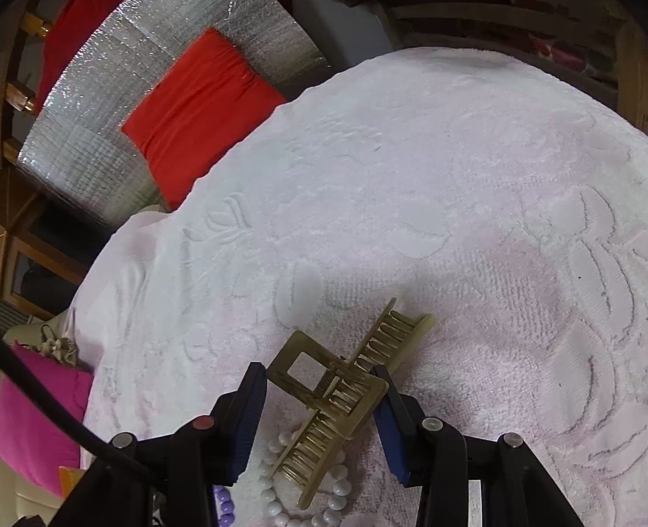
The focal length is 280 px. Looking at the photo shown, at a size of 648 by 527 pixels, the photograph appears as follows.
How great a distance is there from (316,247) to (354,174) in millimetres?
80

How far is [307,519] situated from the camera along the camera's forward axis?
0.364 ft

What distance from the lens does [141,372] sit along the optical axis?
0.285 meters

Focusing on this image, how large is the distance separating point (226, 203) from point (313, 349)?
0.302 m

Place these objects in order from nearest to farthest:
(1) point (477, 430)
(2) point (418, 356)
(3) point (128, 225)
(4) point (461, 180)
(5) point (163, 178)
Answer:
(1) point (477, 430)
(2) point (418, 356)
(4) point (461, 180)
(3) point (128, 225)
(5) point (163, 178)

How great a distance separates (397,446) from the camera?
70mm

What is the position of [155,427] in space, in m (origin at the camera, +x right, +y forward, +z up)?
(-0.181, 0.222, -0.170)

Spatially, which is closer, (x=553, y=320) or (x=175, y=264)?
(x=553, y=320)

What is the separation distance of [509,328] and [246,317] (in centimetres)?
18.8

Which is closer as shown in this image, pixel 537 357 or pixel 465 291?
pixel 537 357

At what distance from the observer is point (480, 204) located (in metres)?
0.164

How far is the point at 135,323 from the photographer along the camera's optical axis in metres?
0.380

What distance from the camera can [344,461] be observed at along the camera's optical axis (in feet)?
0.413

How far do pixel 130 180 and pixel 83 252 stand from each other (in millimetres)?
324

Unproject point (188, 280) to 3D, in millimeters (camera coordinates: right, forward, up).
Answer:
(-165, 316, -18)

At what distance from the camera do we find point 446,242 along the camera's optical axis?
0.544 feet

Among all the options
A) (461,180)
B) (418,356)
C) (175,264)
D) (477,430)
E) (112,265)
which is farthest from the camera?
(112,265)

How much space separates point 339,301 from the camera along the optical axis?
0.185m

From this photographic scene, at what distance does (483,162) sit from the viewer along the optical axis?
17.8 cm

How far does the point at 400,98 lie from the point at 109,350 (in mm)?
655

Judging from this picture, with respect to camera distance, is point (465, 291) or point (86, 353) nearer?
point (465, 291)

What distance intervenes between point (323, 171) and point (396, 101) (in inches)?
5.06

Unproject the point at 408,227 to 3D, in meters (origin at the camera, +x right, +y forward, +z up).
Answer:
(0.058, 0.187, 0.025)
